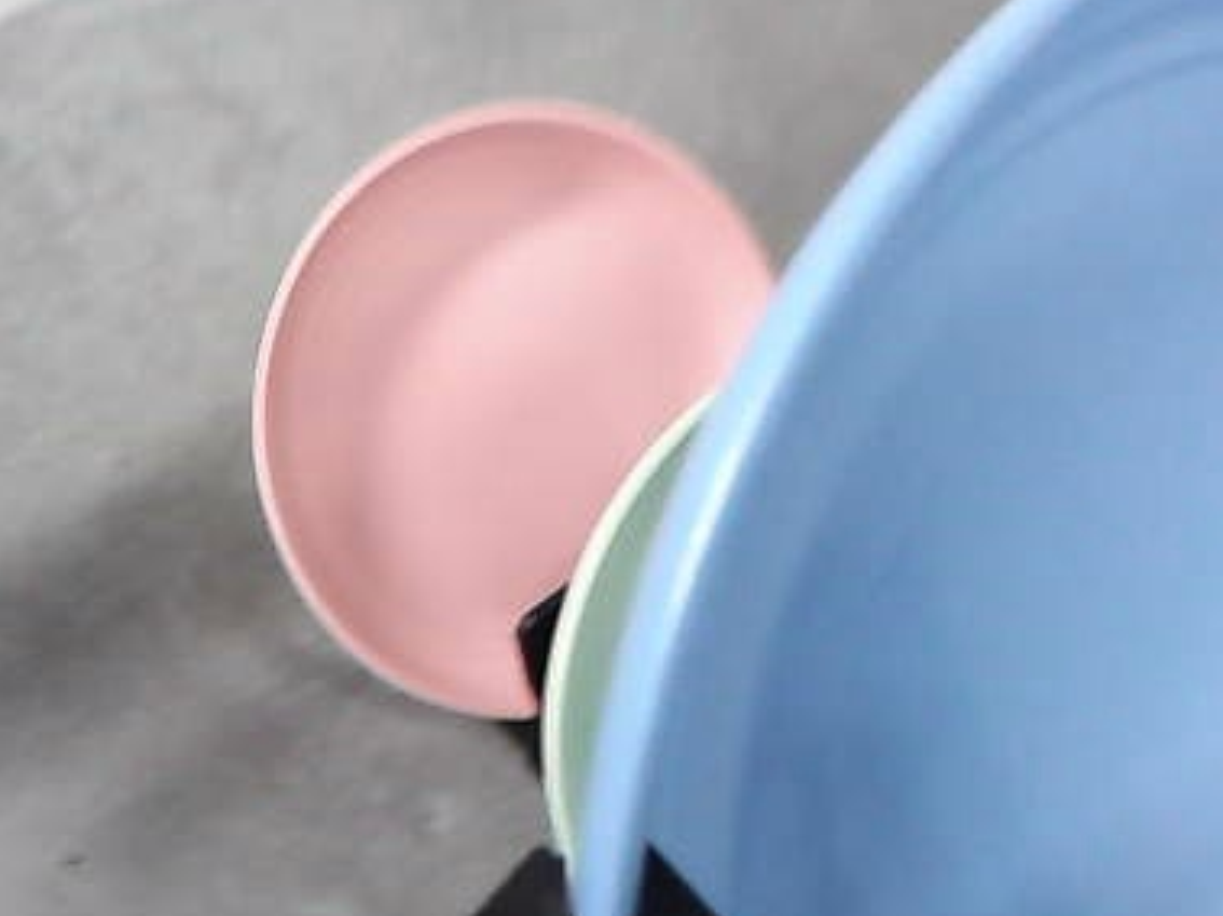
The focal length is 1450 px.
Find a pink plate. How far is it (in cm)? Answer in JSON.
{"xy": [519, 292], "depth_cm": 48.5}
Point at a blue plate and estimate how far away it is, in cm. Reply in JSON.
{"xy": [1101, 697], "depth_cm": 15.4}
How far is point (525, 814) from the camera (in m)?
0.500
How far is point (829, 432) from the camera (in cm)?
12.4
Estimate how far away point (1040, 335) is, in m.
0.137
